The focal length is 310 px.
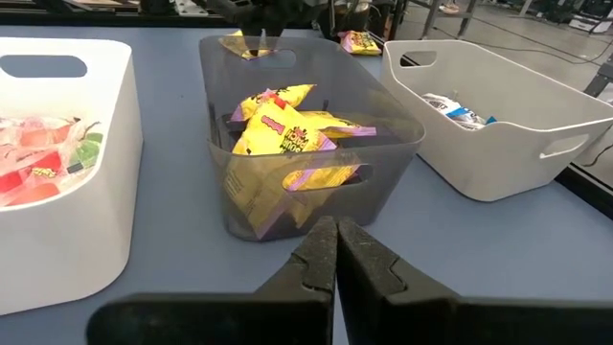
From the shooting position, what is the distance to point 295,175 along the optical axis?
0.586ft

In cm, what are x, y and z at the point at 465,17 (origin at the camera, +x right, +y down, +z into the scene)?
(155.7, -157.8, 309.1)

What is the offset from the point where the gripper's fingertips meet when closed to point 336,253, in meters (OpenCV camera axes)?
(-0.004, 0.001, -0.032)

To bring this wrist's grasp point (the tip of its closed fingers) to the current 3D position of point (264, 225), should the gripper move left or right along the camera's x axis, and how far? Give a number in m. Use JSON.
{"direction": "left", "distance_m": 0.039}

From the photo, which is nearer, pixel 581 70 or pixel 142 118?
pixel 142 118

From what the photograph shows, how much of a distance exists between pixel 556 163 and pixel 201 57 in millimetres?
328

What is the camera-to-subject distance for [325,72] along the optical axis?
31.7cm

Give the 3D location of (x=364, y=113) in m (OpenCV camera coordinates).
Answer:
(0.048, -0.054, 0.271)

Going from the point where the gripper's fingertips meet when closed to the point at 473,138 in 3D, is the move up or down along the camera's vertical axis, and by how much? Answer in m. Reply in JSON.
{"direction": "up", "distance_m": 0.049}

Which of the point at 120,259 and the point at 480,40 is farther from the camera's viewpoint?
the point at 480,40

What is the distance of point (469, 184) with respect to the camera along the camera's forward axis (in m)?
0.270

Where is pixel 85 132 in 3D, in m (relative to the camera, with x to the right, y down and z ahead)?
(-0.169, -0.033, 0.234)

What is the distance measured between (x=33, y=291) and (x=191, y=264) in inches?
2.99

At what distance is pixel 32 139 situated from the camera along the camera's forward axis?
231 millimetres

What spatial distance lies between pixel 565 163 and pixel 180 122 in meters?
0.373

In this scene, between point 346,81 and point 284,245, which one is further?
point 346,81

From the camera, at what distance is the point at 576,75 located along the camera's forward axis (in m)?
3.003

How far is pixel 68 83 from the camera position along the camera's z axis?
0.256 metres

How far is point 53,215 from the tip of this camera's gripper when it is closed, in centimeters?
11.4

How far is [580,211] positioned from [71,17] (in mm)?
698

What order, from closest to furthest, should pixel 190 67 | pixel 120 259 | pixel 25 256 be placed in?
pixel 25 256
pixel 120 259
pixel 190 67

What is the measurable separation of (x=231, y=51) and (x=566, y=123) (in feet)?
1.083

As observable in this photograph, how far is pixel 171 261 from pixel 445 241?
19.7cm

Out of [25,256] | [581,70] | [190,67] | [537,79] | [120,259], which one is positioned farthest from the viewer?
[581,70]

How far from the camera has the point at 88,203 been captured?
0.135 metres

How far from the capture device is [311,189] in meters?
0.190

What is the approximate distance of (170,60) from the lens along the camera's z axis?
435 mm
